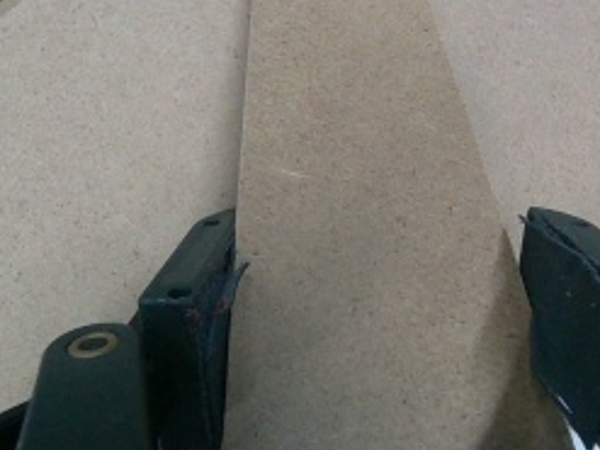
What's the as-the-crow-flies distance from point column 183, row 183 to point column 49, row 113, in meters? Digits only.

0.05

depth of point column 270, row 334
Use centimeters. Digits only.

8

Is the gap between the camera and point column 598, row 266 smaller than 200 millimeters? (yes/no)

yes

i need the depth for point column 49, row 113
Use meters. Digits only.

0.15

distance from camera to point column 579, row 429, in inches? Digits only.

3

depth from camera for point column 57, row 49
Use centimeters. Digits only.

16

